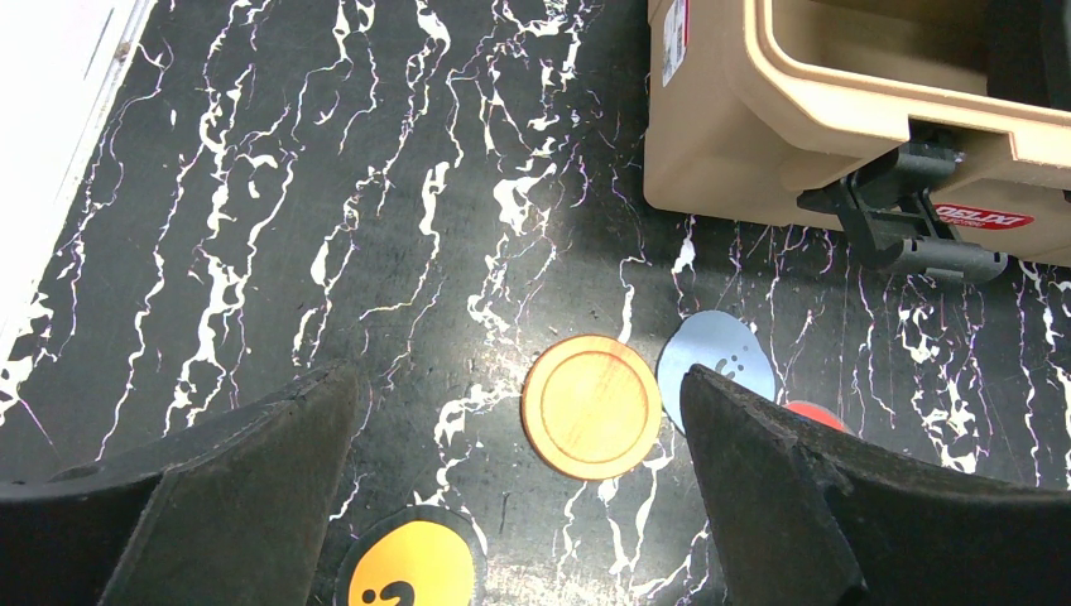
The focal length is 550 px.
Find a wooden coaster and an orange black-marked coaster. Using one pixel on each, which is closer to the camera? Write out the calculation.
Wooden coaster: at (589, 398), depth ≈ 34.3 cm
Orange black-marked coaster: at (414, 564), depth ≈ 31.1 cm
Depths: 31.1 < 34.3
Answer: orange black-marked coaster
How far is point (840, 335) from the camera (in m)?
0.387
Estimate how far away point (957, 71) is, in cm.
44.1
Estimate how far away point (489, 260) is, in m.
0.356
